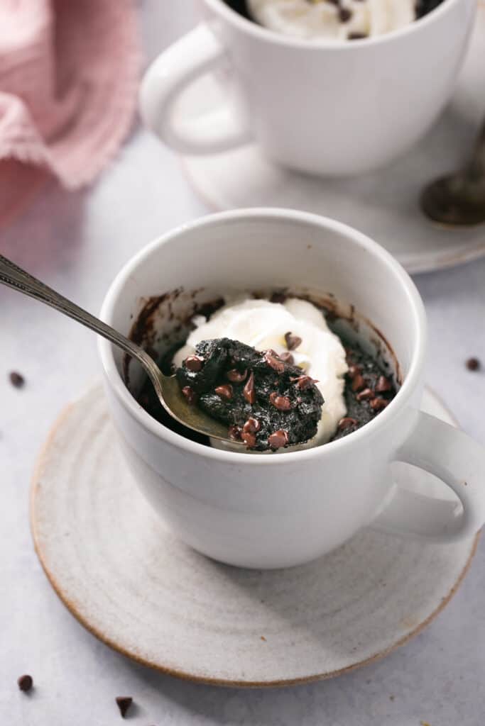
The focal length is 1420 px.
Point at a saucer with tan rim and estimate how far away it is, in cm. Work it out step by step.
Location: (212, 594)
Edges: (34, 528), (427, 623)
Size in pixels = √((427 − 34)² + (623 − 528)²) = 404 px
True size ≈ 12.4 cm
Distance = focal length × true size / size in pixels = 1420 × 12.4 / 404 = 43.6 cm
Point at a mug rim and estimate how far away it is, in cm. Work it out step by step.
Location: (243, 456)
Edges: (101, 352), (424, 326)
Size in pixels = √((424 − 101)² + (352 − 326)²) = 324 px
True size ≈ 9.2 cm
Distance = focal length × true size / size in pixels = 1420 × 9.2 / 324 = 40.3 cm
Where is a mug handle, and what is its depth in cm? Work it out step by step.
Location: (173, 85)
Edges: (175, 42), (204, 153)
Size in pixels = √((204 − 175)² + (153 − 42)²) = 115 px
True size ≈ 4.4 cm
Distance = focal length × true size / size in pixels = 1420 × 4.4 / 115 = 54.3 cm
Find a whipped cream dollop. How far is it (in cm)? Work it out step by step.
Location: (271, 335)
Edges: (220, 308), (344, 383)
Size in pixels = √((344 − 220)² + (383 − 308)²) = 145 px
True size ≈ 4.5 cm
Distance = focal length × true size / size in pixels = 1420 × 4.5 / 145 = 44.1 cm
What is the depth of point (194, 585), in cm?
43.7
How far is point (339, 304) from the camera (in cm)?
45.9
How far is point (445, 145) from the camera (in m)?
0.584
